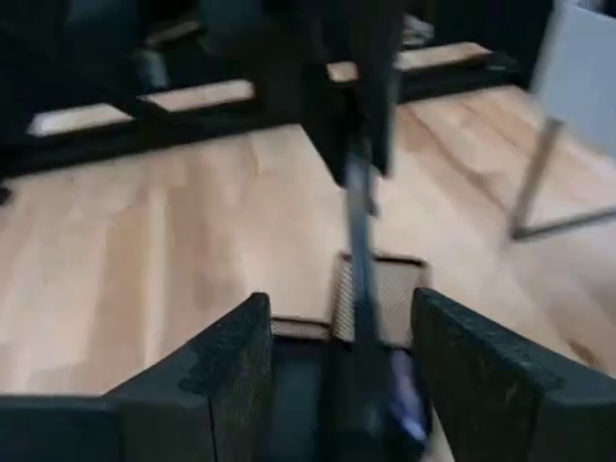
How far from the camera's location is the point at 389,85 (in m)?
0.15

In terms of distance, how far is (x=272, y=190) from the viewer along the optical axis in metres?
0.47

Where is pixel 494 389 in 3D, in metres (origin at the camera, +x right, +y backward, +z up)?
(0.031, -0.069, -0.026)

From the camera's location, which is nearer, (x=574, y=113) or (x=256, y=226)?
(x=574, y=113)

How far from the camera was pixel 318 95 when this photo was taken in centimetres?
16.2

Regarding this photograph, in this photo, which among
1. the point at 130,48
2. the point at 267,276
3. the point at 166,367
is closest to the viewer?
the point at 166,367

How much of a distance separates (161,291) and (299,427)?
0.576 ft

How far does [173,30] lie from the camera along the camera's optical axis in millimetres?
173

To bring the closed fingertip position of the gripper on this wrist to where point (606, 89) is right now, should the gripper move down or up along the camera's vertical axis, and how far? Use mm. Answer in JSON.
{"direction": "up", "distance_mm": 95}

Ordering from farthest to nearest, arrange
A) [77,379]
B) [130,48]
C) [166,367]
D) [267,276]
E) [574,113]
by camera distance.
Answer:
[267,276] → [77,379] → [574,113] → [130,48] → [166,367]

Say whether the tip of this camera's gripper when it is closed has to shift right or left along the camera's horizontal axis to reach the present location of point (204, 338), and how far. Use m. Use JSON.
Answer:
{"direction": "left", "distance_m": 0.028}

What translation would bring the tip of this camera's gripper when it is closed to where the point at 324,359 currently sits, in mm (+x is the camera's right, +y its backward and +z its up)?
(2, -199, -76)

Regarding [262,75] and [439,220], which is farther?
[439,220]

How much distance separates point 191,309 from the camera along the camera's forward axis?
0.35 m

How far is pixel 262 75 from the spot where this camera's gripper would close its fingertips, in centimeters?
9.7

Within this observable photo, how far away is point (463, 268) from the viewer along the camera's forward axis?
14.45 inches

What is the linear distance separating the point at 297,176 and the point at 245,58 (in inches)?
13.24

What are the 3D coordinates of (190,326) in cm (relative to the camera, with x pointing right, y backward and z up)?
(-9.7, -34.0, -7.9)

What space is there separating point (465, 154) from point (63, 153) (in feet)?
1.68

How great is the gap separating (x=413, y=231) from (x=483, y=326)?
13.08 inches

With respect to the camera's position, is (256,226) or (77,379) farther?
(256,226)

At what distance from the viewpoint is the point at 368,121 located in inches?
6.32

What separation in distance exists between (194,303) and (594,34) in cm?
33.1

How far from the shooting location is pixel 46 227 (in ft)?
1.47

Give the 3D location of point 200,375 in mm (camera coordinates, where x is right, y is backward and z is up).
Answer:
(-16, -62, -22)

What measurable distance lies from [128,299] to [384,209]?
261 mm

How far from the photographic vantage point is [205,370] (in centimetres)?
6.3
